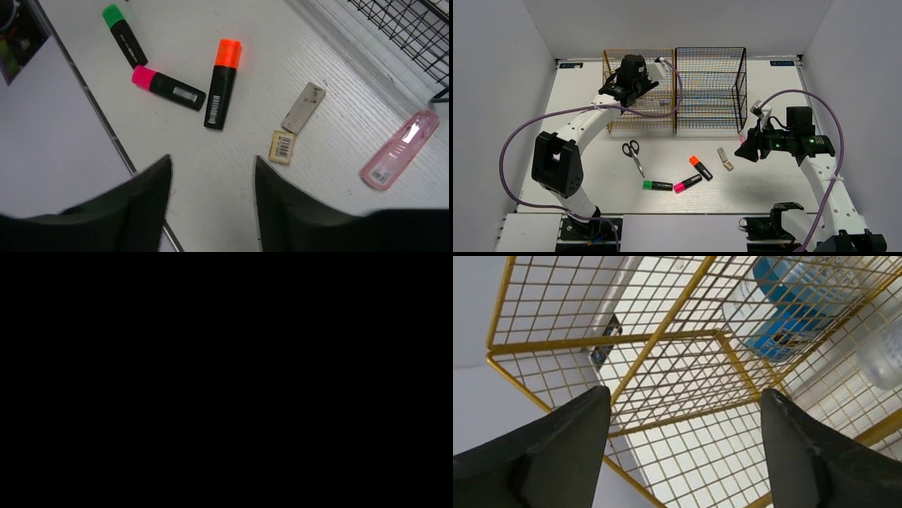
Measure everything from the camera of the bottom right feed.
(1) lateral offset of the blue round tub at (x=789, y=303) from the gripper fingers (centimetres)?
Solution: Right 6.1 cm
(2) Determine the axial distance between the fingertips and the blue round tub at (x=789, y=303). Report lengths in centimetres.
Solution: About 9.2 cm
